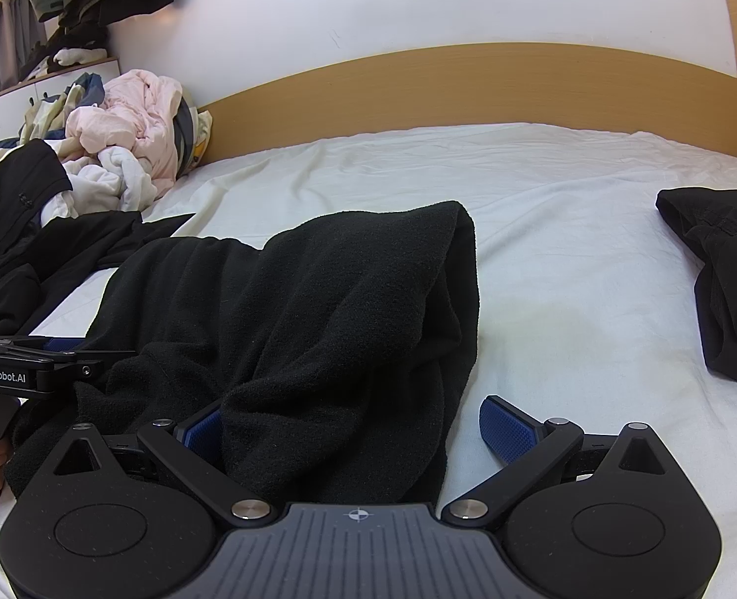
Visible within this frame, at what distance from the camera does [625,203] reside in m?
0.311

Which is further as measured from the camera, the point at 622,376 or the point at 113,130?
the point at 113,130

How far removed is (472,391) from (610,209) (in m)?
0.279

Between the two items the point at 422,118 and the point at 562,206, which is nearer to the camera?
the point at 562,206

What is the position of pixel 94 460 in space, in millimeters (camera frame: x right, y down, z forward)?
(-64, 37, 62)

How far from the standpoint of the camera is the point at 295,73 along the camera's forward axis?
0.907m

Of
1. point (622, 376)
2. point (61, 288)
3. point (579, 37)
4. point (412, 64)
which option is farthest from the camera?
point (412, 64)

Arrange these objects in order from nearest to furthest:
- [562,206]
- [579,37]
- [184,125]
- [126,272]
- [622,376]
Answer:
[622,376], [126,272], [562,206], [579,37], [184,125]

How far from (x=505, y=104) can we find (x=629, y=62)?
1.092ft

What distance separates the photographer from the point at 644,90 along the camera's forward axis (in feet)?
1.785

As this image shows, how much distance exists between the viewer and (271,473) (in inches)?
3.56

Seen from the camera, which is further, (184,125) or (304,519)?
(184,125)

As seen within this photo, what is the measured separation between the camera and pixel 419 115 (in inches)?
32.81

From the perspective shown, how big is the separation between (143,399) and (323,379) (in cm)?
9.4

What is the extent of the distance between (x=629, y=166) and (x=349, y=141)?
62.6cm

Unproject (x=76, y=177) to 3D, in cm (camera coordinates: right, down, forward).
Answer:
(-60.4, -25.9, 55.4)

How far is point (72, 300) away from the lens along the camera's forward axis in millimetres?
365

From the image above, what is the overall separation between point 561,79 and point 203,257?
83.2cm

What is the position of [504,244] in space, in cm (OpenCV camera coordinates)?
(10.5, -4.3, 26.8)

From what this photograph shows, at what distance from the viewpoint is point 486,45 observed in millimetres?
662

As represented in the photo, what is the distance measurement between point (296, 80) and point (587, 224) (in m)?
0.929

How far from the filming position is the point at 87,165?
23.96 inches

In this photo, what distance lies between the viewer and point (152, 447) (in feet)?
0.226
